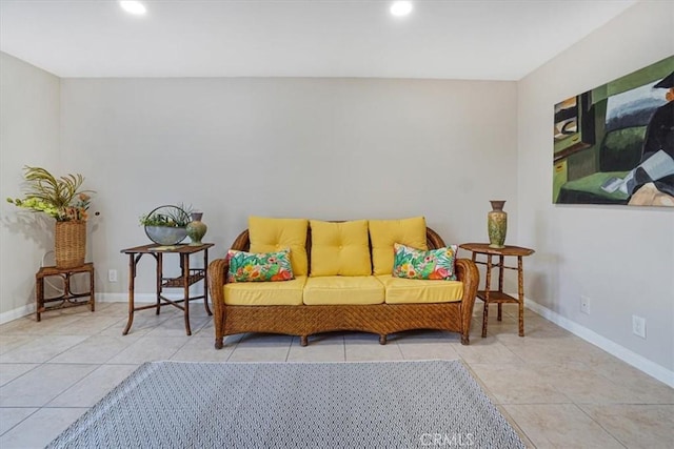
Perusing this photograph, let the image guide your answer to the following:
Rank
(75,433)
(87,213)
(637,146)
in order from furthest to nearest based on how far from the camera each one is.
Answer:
(87,213)
(637,146)
(75,433)

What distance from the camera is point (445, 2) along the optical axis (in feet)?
7.41

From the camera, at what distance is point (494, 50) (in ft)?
9.54

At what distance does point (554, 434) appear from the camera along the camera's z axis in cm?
156

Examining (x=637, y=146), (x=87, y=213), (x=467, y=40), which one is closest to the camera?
(x=637, y=146)

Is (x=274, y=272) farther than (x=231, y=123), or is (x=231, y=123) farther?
(x=231, y=123)

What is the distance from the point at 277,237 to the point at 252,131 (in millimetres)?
1244

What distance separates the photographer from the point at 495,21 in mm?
2471

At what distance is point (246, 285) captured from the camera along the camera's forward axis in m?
2.57

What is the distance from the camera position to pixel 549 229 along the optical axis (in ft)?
10.1

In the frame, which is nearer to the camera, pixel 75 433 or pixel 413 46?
pixel 75 433

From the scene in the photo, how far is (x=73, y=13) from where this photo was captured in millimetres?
2393

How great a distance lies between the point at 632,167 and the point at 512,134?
149 cm

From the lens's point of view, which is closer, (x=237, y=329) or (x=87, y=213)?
(x=237, y=329)

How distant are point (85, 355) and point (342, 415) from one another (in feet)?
6.44

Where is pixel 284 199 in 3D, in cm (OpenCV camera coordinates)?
(-56, -27, 353)

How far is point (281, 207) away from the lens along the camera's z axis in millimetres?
3529

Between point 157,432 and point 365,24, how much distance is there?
9.59ft

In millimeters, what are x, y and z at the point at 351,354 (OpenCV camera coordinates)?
(105, 964, 2408)

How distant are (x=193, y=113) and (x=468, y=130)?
2.98 m

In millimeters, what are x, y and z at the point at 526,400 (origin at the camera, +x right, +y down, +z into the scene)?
(1062, 988, 1832)

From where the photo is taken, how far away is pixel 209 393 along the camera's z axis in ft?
6.17

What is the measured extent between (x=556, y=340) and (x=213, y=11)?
3651 mm
